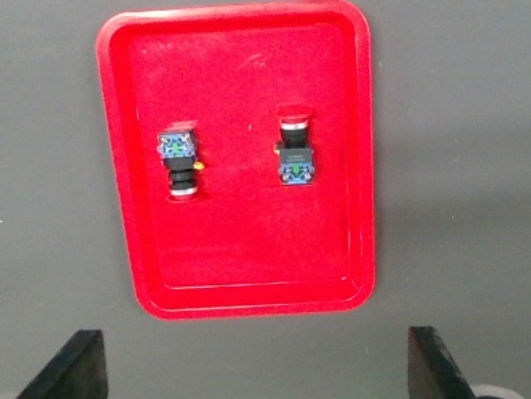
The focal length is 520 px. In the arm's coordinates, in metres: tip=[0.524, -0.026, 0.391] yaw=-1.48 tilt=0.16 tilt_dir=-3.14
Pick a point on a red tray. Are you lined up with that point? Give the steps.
Red tray: at (253, 247)
Going straight down, the gripper lands at: (286, 139)
Error right in the picture ≈ -0.040 m
Error up in the picture ≈ -0.129 m
Picture right, in the arm's axes = (cos(yaw), sin(yaw)) = (cos(-1.48), sin(-1.48)) = (0.091, -0.996)
Picture up, in the arm's axes = (-sin(yaw), cos(yaw)) = (0.996, 0.091)
Move = error right × picture right + error up × picture up = -0.040 × (0.091, -0.996) + (-0.129) × (0.996, 0.091) = (-0.132, 0.028) m
Target = tip + move = (0.524, -0.026) + (-0.132, 0.028) = (0.392, 0.002) m
Distance to move = √((-0.132)² + 0.028²) = 0.135 m
Lined up (within 0.02 m)? 0.135 ≥ 0.02, so no
